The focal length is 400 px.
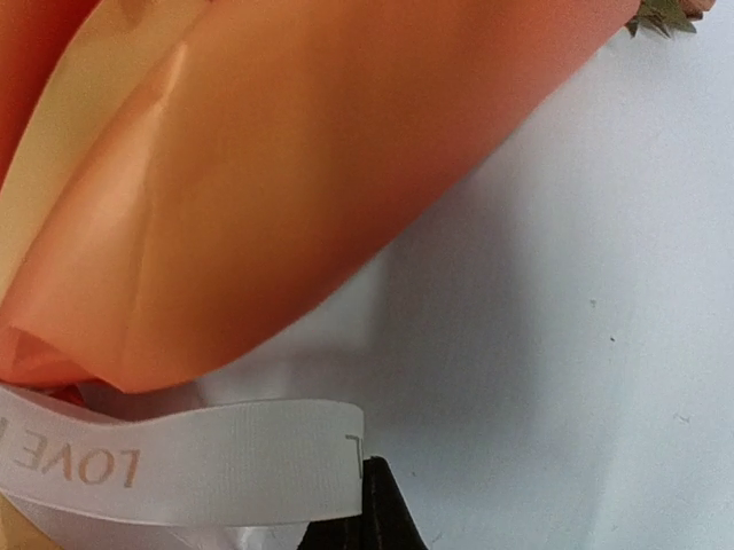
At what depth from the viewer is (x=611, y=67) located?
0.412 feet

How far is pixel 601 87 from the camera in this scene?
124mm

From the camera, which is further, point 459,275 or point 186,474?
point 459,275

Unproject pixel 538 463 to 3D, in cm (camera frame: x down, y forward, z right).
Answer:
(5.4, 9.7, 5.2)

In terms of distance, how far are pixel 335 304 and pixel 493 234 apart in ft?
0.172

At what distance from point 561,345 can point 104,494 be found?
5.01 inches

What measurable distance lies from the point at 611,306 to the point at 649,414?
0.122ft

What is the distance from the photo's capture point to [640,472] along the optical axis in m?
0.090

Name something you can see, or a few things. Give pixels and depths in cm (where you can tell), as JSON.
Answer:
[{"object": "flowers", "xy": [660, 15], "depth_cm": 12.4}, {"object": "paper", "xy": [265, 185]}]

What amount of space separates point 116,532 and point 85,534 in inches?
0.51

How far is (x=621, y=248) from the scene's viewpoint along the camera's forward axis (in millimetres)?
109

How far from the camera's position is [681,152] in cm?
11.3

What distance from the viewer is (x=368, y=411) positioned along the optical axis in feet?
0.352

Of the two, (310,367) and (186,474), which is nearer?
(186,474)

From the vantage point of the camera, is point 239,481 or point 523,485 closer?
point 239,481

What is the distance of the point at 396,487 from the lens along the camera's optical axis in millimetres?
73

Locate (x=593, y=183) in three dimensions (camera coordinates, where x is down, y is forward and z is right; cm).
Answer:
(-3.1, 11.5, 7.9)

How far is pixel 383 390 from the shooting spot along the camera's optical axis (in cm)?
10.8
